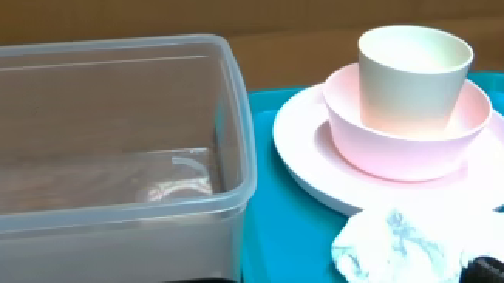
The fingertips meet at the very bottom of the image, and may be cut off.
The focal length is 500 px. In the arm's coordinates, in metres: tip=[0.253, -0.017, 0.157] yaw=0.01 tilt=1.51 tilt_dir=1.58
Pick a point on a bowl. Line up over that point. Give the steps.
Bowl: pixel (407, 135)
Going straight down, the gripper lands: below the image
Gap right in the image ≈ 0.125 m
Gap up in the image ≈ 0.223 m
Image right, in the arm's axes = (cos(yaw), sin(yaw)) = (cos(0.01), sin(0.01)) = (1.000, 0.010)
Image up, in the arm's axes = (-sin(yaw), cos(yaw)) = (-0.010, 1.000)
Move = gap right * image right + gap up * image up = 0.125 * (1.000, 0.010) + 0.223 * (-0.010, 1.000) = (0.123, 0.224) m
New position = tip + move = (0.253, -0.017) + (0.123, 0.224) = (0.376, 0.207) m
Distance to move = sqrt(0.123^2 + 0.224^2) = 0.256 m
Lined up to begin with (within 0.02 m)? 0.256 >= 0.02, so no
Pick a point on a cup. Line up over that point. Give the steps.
Cup: pixel (415, 75)
Going straight down, the gripper lands: below the image
Gap right in the image ≈ 0.123 m
Gap up in the image ≈ 0.223 m
Image right, in the arm's axes = (cos(yaw), sin(yaw)) = (cos(0.01), sin(0.01)) = (1.000, 0.010)
Image up, in the arm's axes = (-sin(yaw), cos(yaw)) = (-0.010, 1.000)
Move = gap right * image right + gap up * image up = 0.123 * (1.000, 0.010) + 0.223 * (-0.010, 1.000) = (0.121, 0.224) m
New position = tip + move = (0.253, -0.017) + (0.121, 0.224) = (0.374, 0.207) m
Distance to move = sqrt(0.121^2 + 0.224^2) = 0.255 m
Lined up to begin with (within 0.02 m)? 0.255 >= 0.02, so no
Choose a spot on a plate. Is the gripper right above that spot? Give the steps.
Plate: pixel (313, 163)
Going straight down, the gripper lands: below the image
Gap right in the image ≈ 0.063 m
Gap up in the image ≈ 0.228 m
Image right, in the arm's axes = (cos(yaw), sin(yaw)) = (cos(0.01), sin(0.01)) = (1.000, 0.010)
Image up, in the arm's axes = (-sin(yaw), cos(yaw)) = (-0.010, 1.000)
Move = gap right * image right + gap up * image up = 0.063 * (1.000, 0.010) + 0.228 * (-0.010, 1.000) = (0.061, 0.229) m
New position = tip + move = (0.253, -0.017) + (0.061, 0.229) = (0.314, 0.212) m
Distance to move = sqrt(0.061^2 + 0.229^2) = 0.237 m
Lined up (within 0.02 m)? 0.237 >= 0.02, so no
